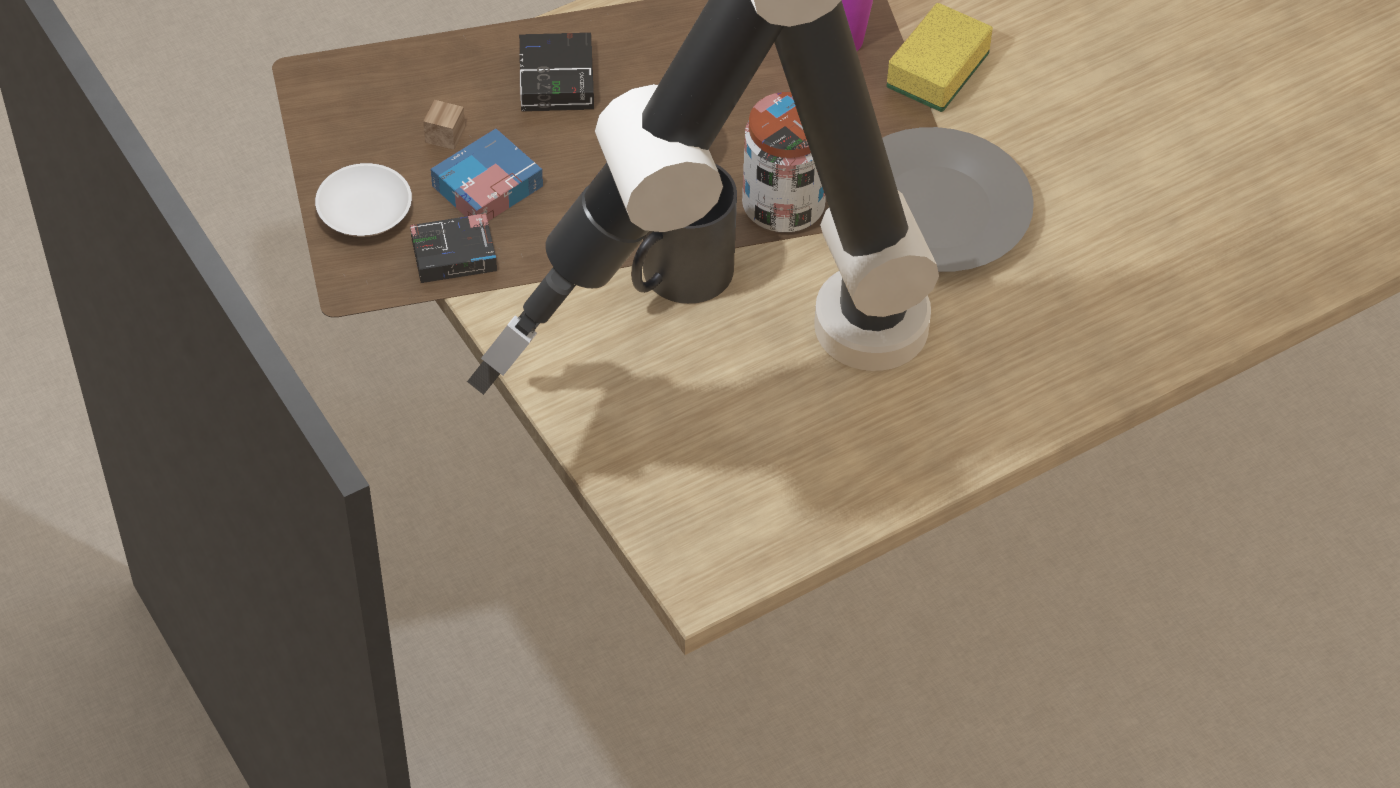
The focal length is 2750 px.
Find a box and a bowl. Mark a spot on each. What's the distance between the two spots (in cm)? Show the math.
Box: pixel (556, 72), depth ≈ 276.9 cm
Bowl: pixel (363, 199), depth ≈ 269.2 cm
Gap in the image plane ≈ 22.8 cm
Depth gap = 276.9 - 269.2 = 7.7 cm
Straight-line distance = √(gap in the image plane² + depth gap²) = √(22.8² + 7.7²) = 24.1 cm
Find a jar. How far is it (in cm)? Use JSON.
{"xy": [779, 168], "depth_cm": 260.1}
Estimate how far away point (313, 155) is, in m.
2.73
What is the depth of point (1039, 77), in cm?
281.5
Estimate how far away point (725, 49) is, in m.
2.19
